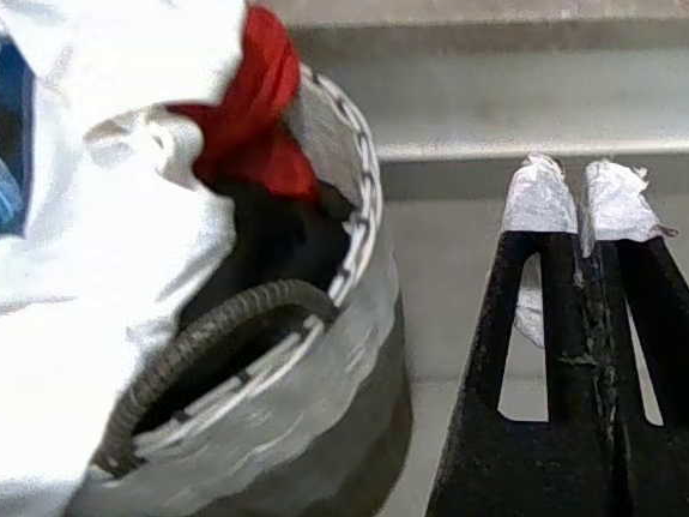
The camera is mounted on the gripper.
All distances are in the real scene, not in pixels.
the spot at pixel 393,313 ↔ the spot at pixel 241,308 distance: 192 millimetres
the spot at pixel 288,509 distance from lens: 588 millimetres
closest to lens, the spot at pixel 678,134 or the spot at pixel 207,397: the spot at pixel 207,397
